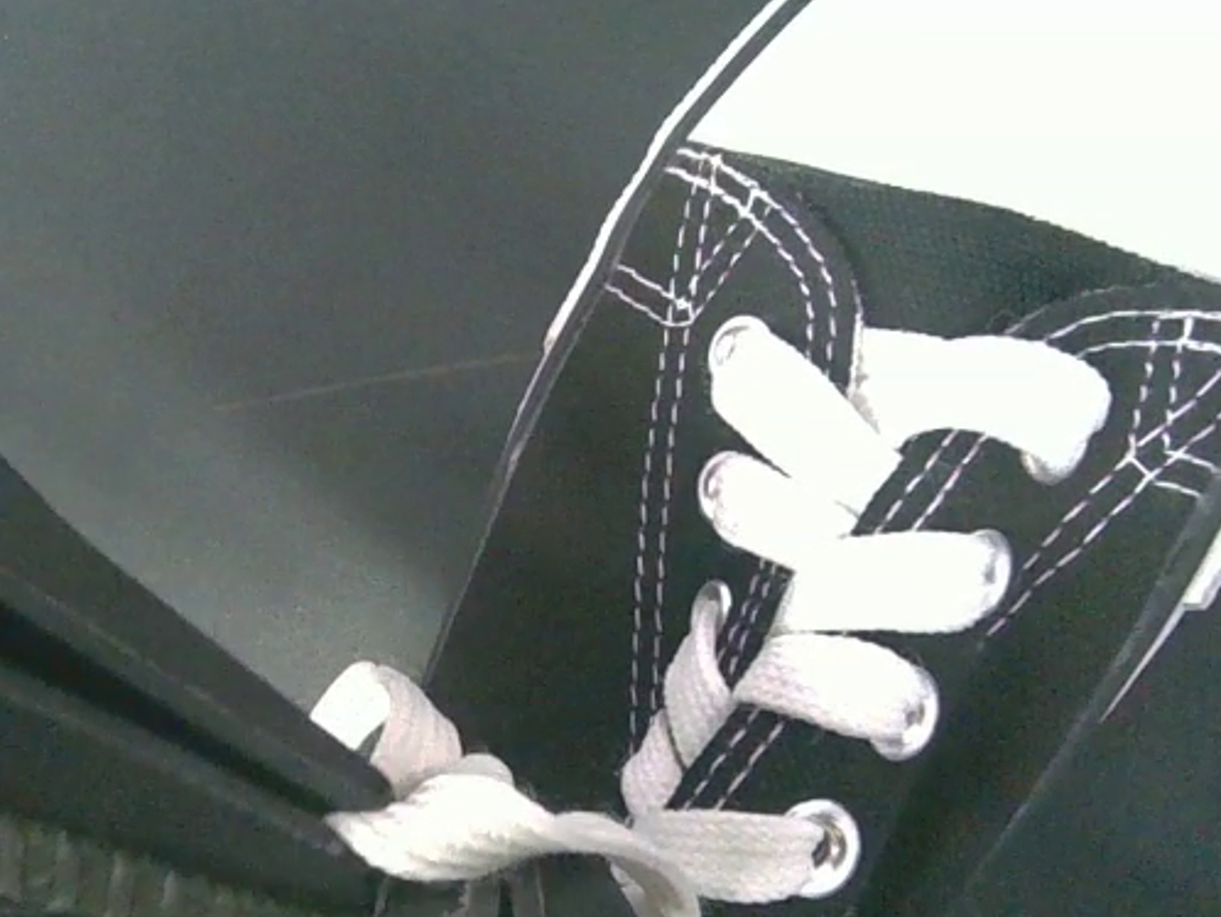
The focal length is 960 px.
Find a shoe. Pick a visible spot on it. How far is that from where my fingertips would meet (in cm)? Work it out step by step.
Where the fingertips would meet: pixel (505, 844), depth: about 9.6 cm
Shoe: pixel (883, 459), depth: about 10.0 cm
Ahead = object depth - fingertip depth = 10.0 - 9.6 = 0.4 cm
Right of the fingertips: about 4.0 cm
Down from the fingertips: about -3.9 cm
Distance = sqrt(ahead^2 + right^2 + down^2) = sqrt(0.4^2 + 4.0^2 + (-3.9)^2) = 5.6 cm
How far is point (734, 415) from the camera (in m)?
0.113
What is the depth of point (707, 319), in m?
0.123
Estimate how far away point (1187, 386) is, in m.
0.098
